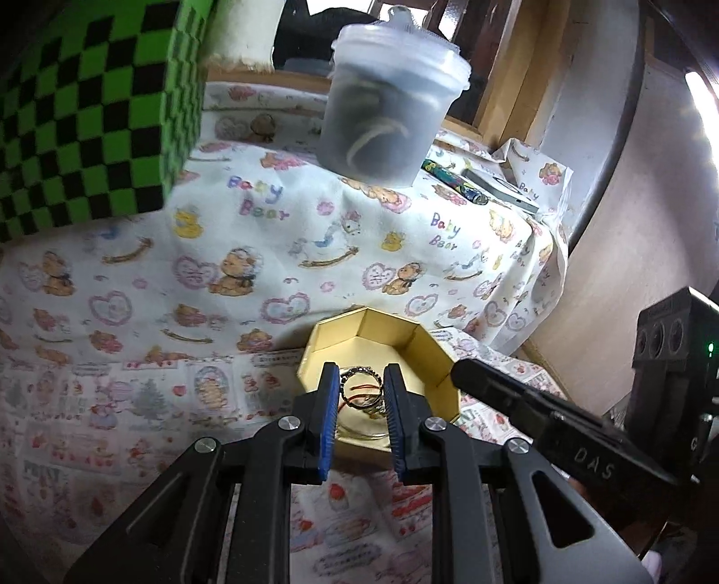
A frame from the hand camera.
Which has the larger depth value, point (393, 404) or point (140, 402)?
point (140, 402)

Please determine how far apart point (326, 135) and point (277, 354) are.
0.173 m

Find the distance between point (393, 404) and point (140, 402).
0.187 m

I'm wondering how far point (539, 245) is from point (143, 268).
0.347 m

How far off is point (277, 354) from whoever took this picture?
0.219 m

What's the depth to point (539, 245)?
0.247 m

